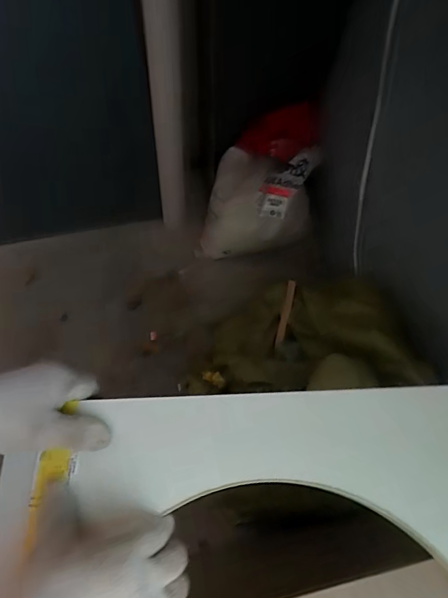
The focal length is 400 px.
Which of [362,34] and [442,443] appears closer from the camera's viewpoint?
[442,443]

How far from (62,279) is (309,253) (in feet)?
2.886

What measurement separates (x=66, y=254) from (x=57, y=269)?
0.062m

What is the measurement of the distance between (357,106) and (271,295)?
64.7 centimetres

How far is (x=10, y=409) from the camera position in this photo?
34.4 centimetres

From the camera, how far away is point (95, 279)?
144.9cm

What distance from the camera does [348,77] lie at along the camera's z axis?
1181 mm

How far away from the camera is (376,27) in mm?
1053

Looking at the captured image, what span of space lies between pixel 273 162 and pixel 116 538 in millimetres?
1111

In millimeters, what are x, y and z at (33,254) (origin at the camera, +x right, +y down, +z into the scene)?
(-668, -156, 1418)

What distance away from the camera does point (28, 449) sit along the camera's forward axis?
35.7 centimetres

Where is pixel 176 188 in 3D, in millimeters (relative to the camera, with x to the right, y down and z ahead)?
(-179, -412, 1504)

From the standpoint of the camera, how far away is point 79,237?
1.436m

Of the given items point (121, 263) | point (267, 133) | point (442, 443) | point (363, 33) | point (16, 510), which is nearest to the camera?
point (16, 510)

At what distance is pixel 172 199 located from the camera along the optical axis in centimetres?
154.8

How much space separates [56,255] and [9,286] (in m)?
0.191

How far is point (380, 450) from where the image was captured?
42.6 centimetres

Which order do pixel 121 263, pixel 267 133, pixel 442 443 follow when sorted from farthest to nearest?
pixel 121 263 → pixel 267 133 → pixel 442 443

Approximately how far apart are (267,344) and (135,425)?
2.552 ft

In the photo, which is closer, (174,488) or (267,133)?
(174,488)

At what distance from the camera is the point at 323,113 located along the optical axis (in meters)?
1.268

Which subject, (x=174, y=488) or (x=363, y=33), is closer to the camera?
(x=174, y=488)

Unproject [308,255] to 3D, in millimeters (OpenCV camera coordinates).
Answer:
(297, -155, 1427)
